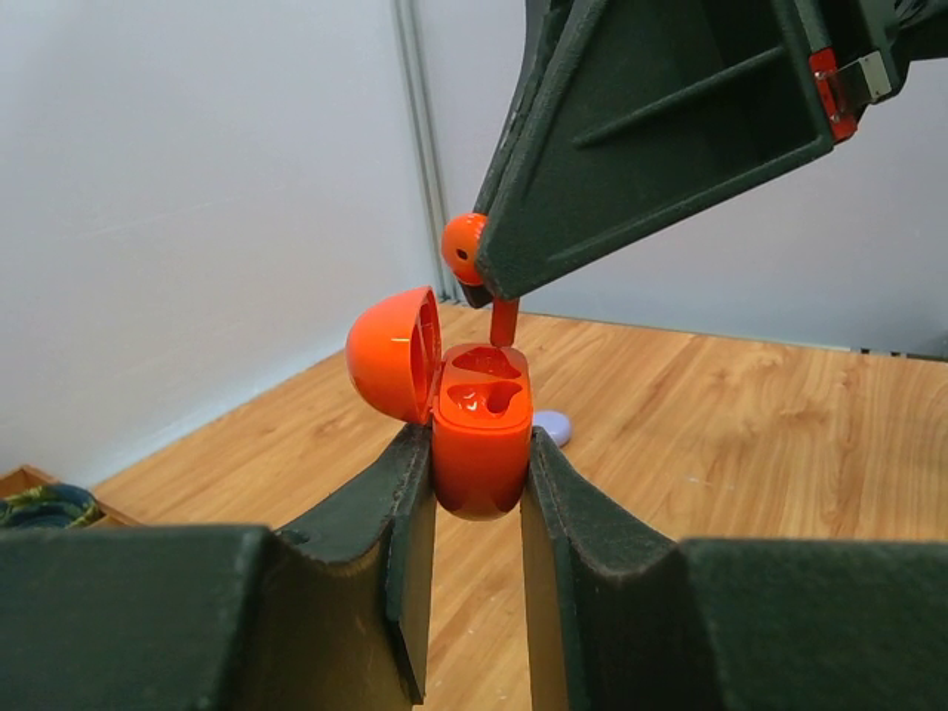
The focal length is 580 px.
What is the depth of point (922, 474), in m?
0.450
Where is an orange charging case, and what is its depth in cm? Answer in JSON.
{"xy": [468, 391], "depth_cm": 12.1}
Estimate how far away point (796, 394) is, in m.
0.579
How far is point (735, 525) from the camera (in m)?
0.429
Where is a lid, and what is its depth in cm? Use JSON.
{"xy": [393, 344], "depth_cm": 11.2}
